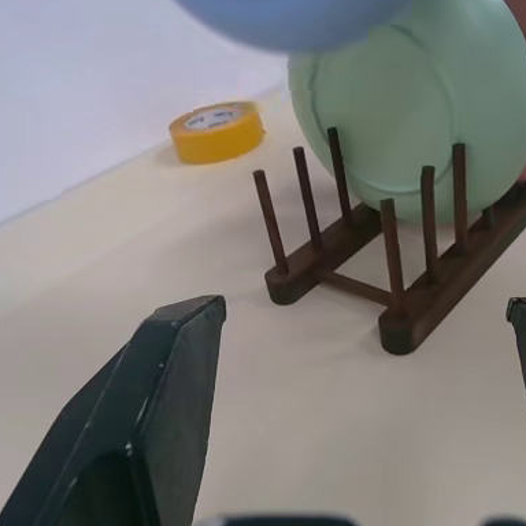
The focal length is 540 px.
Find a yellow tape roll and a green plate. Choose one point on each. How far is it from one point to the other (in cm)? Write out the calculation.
Yellow tape roll: pixel (213, 134), depth: about 56.6 cm
Green plate: pixel (441, 77), depth: about 28.3 cm
Gap in the image plane: about 18.3 cm
Depth gap = 56.6 - 28.3 = 28.3 cm
Distance = sqrt(gap in the image plane^2 + depth gap^2) = sqrt(18.3^2 + 28.3^2) = 33.7 cm
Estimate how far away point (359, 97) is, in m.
0.324
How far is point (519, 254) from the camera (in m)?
0.350
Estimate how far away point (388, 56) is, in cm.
29.5
